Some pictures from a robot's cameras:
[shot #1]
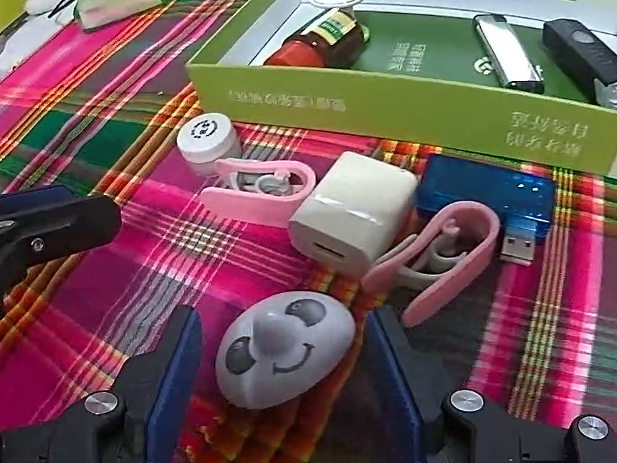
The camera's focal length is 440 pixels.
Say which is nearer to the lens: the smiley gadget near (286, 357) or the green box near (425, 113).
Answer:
the smiley gadget
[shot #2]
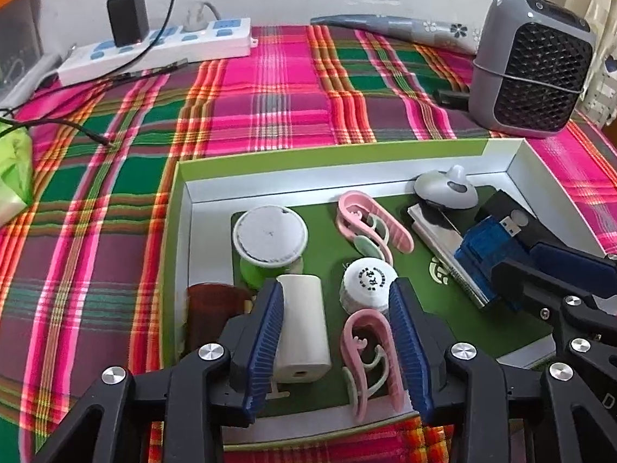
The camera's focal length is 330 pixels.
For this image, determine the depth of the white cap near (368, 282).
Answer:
around 5.9 inches
